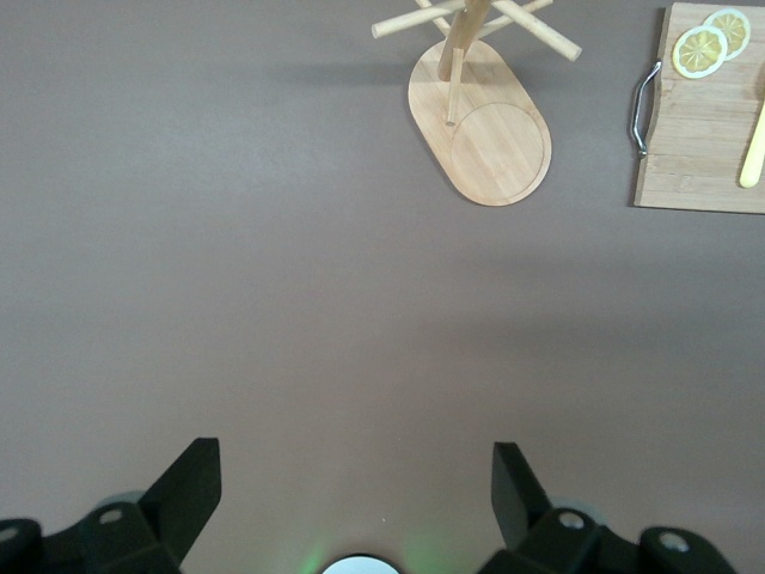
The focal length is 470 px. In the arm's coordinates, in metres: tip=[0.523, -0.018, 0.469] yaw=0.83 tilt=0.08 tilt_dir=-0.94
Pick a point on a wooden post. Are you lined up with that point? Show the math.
Wooden post: pixel (469, 20)
Going straight down, the gripper lands at: (384, 281)
Error right in the picture ≈ 0.078 m
Error up in the picture ≈ 0.245 m
Picture right, in the arm's axes = (cos(yaw), sin(yaw)) = (cos(0.83), sin(0.83)) = (0.675, 0.738)
Picture up, in the arm's axes = (-sin(yaw), cos(yaw)) = (-0.738, 0.675)
Move = error right * picture right + error up * picture up = 0.078 * (0.675, 0.738) + 0.245 * (-0.738, 0.675) = (-0.128, 0.223) m
New position = tip + move = (0.523, -0.018) + (-0.128, 0.223) = (0.395, 0.205) m
Distance to move = sqrt((-0.128)^2 + 0.223^2) = 0.257 m
Lined up (within 0.02 m)? 0.257 >= 0.02, so no
